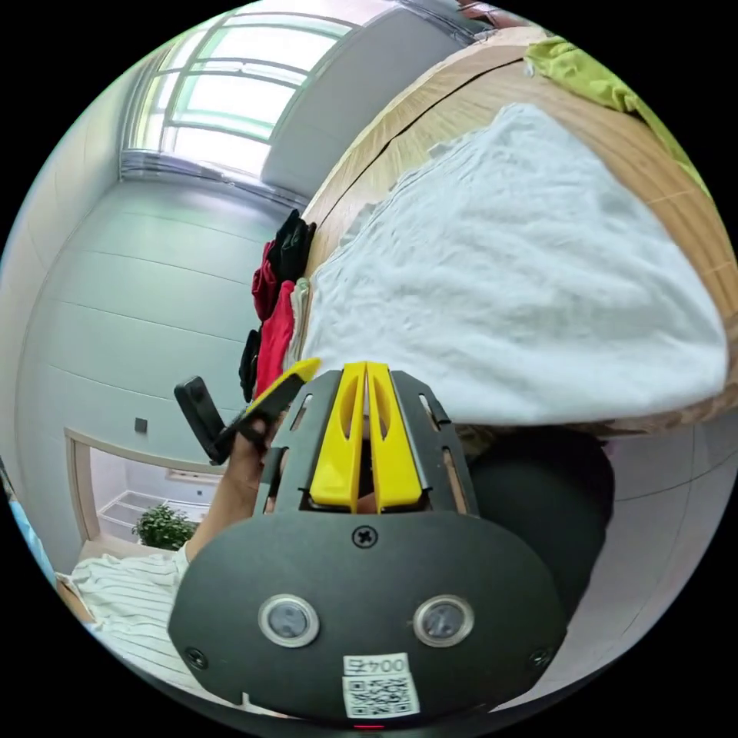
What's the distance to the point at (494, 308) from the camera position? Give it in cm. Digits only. 19.0
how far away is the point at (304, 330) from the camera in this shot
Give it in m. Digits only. 0.703
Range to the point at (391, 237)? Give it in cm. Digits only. 34.1
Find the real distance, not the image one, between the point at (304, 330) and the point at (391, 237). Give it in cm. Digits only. 45.7
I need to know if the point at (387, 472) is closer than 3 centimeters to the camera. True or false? false
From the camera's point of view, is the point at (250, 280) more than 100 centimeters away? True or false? true
